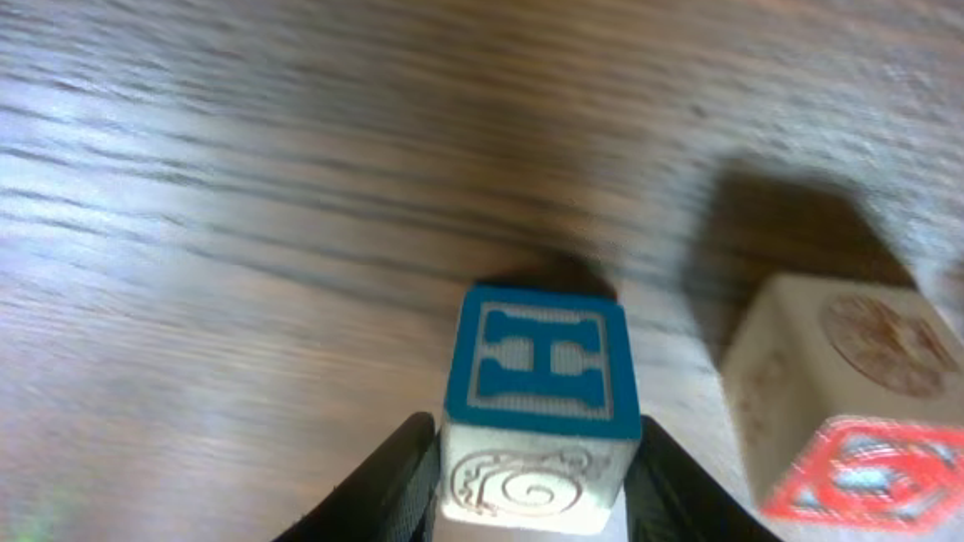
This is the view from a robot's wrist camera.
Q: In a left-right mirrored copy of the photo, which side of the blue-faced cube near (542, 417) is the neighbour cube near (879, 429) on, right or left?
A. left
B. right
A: A. left
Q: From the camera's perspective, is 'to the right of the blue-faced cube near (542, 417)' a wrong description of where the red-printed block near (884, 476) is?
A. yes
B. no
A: B. no
